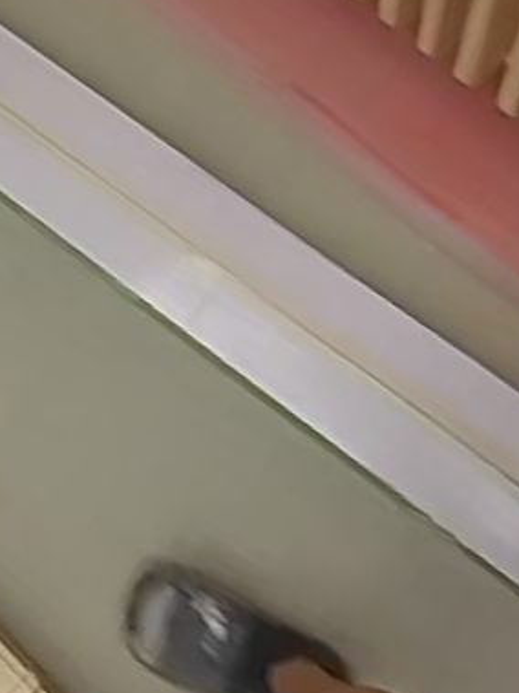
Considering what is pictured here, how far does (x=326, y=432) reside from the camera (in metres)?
1.400

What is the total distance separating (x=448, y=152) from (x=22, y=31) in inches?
25.94

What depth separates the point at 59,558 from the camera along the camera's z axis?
55.21 inches

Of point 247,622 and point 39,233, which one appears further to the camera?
point 39,233

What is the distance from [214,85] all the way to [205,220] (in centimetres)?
20.6

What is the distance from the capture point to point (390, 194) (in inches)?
59.72

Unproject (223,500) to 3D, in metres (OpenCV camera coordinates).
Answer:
(-0.043, 0.184, 1.401)

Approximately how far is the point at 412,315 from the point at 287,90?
1.093ft

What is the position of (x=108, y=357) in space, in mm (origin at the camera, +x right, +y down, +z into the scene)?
(-188, 13, 1437)

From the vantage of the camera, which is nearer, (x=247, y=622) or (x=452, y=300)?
(x=247, y=622)

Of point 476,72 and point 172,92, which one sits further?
point 172,92

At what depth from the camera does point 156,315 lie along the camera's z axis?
144.2 centimetres

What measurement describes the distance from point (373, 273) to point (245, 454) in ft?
0.948

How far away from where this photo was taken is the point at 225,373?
1418mm

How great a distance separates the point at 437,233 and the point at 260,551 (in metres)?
0.470

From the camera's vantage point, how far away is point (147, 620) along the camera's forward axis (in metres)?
1.283

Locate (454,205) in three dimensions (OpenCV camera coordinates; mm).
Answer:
(245, -178, 1434)

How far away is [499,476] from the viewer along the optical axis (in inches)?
53.79

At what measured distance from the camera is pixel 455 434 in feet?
4.531

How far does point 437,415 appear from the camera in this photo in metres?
1.390

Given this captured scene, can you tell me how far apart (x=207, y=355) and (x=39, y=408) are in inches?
8.57
